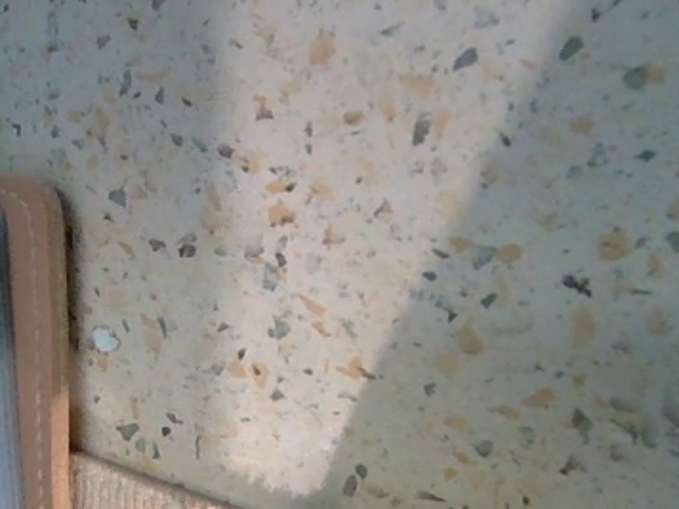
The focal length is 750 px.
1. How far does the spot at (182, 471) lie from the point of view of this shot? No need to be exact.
~10cm
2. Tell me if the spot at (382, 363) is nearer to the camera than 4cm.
No
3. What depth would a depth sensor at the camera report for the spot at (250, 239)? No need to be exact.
~9cm
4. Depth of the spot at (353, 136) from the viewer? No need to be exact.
~8cm
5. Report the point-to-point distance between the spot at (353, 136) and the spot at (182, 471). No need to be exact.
~5cm
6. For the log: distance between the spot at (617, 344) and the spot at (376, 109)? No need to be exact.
~3cm
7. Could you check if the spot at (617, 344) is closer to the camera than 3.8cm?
No
